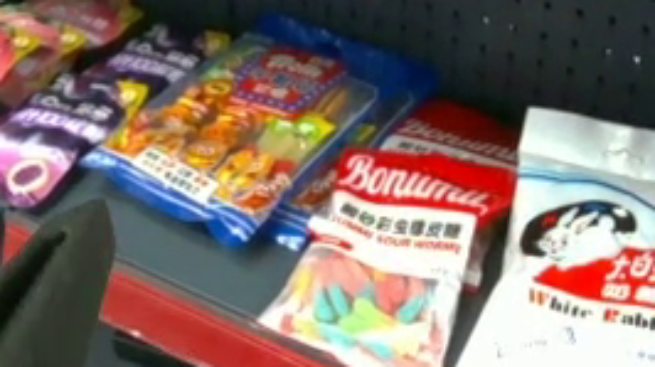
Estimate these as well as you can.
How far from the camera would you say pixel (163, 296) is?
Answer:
21.7 inches
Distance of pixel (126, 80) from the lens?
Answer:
28.6 inches
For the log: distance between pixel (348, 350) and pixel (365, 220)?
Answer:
3.7 inches
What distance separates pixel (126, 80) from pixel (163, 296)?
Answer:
9.8 inches
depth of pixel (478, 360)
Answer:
18.8 inches
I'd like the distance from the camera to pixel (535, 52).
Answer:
25.3 inches
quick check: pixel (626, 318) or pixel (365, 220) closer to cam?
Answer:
pixel (626, 318)
